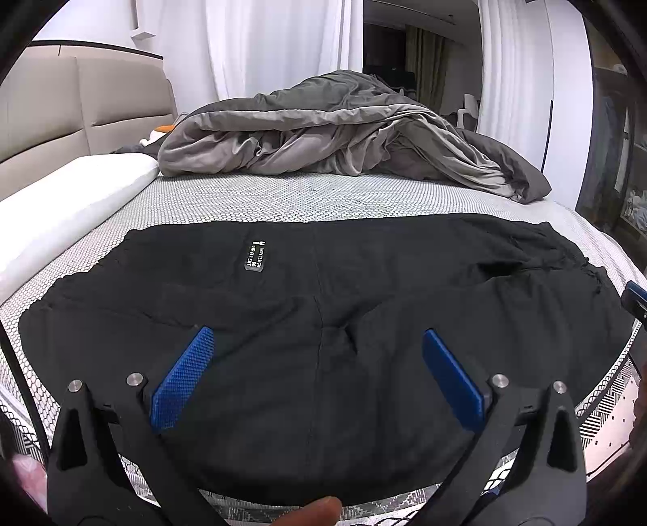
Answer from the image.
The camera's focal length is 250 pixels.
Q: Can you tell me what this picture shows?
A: A gripper with blue pads reaches toward a black piece of fabric spread out on a bed, with a bunched-up grey cover behind it and white curtains in the background.
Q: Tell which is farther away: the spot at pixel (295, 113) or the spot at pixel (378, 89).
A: The spot at pixel (378, 89), it's more distant.
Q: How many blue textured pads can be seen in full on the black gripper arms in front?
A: There are two of them.
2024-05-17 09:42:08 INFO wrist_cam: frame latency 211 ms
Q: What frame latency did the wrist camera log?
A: The logged frame latency was 211 ms.
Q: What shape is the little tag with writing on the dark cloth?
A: It is a small rectangle.
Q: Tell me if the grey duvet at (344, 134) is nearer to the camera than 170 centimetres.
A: yes
